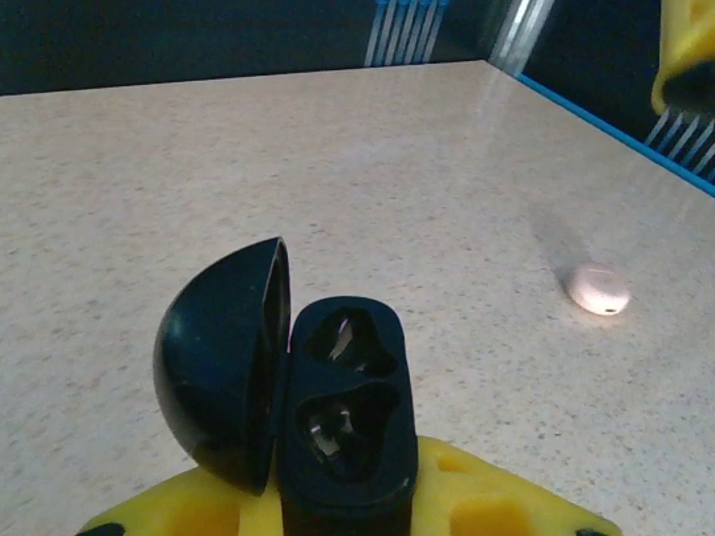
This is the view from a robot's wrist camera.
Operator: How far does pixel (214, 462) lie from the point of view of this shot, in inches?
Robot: 2.5 inches
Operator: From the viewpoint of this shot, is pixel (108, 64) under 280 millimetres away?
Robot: no
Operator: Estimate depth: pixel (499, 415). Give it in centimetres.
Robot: 30.9 centimetres
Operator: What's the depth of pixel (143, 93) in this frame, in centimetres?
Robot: 49.8 centimetres
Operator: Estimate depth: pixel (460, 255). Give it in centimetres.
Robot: 42.2 centimetres
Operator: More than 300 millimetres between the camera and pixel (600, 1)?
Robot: yes
